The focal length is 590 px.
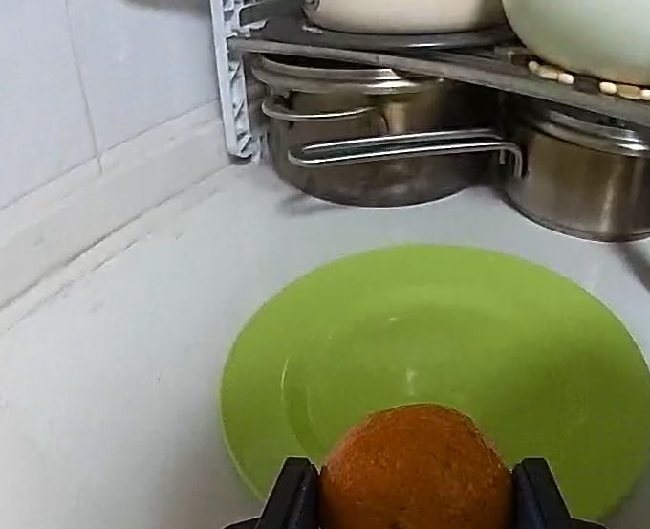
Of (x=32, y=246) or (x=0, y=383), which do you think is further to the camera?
(x=32, y=246)

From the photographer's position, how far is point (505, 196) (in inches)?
18.39

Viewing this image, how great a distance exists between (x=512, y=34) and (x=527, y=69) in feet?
0.186

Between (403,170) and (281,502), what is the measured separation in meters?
0.363

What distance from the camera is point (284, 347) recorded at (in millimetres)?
318

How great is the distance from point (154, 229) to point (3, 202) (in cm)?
12.7

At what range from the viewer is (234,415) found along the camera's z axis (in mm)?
274

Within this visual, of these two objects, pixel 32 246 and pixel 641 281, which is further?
pixel 32 246

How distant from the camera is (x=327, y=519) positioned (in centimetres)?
10.7

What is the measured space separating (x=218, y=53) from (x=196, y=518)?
1.213 feet

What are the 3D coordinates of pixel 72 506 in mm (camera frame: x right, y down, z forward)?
(-129, 114, 255)

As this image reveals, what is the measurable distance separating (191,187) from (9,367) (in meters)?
0.236

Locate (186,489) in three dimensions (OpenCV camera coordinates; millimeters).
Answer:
(-69, 105, 262)

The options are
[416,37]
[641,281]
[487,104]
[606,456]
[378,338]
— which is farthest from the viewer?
[487,104]

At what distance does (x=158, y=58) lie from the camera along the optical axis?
0.462 meters

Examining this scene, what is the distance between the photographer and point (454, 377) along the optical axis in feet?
0.982

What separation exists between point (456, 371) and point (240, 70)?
0.326 meters

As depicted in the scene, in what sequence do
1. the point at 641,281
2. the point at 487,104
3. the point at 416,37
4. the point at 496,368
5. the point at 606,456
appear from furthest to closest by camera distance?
the point at 487,104, the point at 416,37, the point at 641,281, the point at 496,368, the point at 606,456

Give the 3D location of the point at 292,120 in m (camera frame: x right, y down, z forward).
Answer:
(-0.025, -0.105, 0.420)

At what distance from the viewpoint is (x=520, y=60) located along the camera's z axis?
35.1 cm

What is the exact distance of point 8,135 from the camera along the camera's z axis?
38.0 cm

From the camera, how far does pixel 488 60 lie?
0.362 metres
